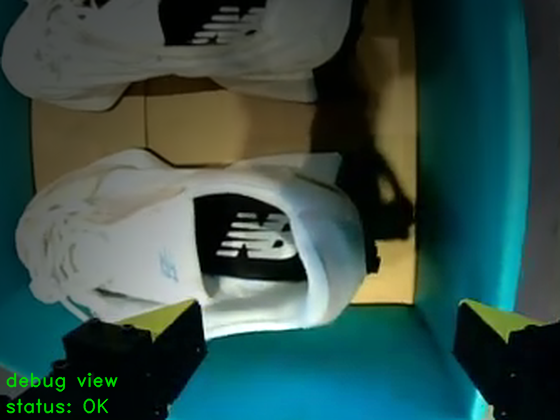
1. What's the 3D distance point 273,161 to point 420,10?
Going straight from point 273,161 to point 420,10 covers 0.147 m.
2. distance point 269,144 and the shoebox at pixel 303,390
Between point 269,144 and the shoebox at pixel 303,390, the distance is 0.164 m.
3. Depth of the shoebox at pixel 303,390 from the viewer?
The image puts the shoebox at pixel 303,390 at a depth of 0.178 m.
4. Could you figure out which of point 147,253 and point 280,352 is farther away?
Between point 280,352 and point 147,253, the one that lies farther from the camera is point 280,352.
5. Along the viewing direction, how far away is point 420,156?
Along the camera's viewing axis, point 420,156 is 0.230 m out.
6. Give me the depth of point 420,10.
The distance between the lens and point 420,10 is 0.198 m.
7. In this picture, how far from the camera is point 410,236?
The distance from the camera to point 410,236 is 0.249 m.
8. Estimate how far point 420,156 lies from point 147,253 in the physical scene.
The distance of point 147,253 from point 420,156 is about 0.185 m.
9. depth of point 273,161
The camera is separated from point 273,161 by 0.243 m.
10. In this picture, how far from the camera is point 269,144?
From the lens, point 269,144 is about 0.250 m away.
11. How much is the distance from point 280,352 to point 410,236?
The straight-line distance between point 280,352 and point 410,236 is 0.125 m.
